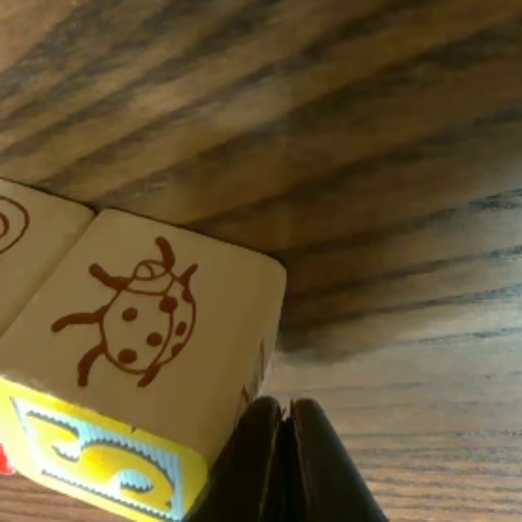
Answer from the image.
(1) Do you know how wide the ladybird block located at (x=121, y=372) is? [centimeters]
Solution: About 3.0 cm.
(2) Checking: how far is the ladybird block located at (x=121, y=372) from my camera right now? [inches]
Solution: About 2.9 in.
